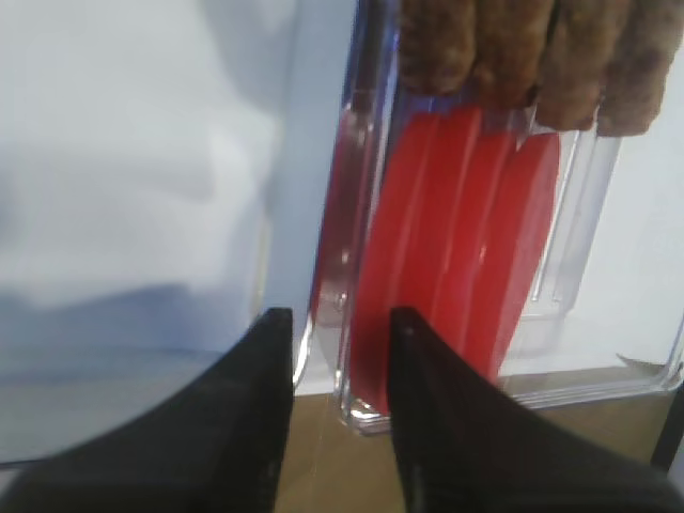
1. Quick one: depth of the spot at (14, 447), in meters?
About 0.144 m.
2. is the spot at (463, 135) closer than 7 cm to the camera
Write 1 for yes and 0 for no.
0
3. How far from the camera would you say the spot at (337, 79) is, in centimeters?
About 15.3 cm.
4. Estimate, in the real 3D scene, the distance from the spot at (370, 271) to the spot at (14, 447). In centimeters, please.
About 11.0 cm.
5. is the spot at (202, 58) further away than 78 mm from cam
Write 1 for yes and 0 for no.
1
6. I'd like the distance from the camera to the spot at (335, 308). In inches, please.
About 7.1 in.
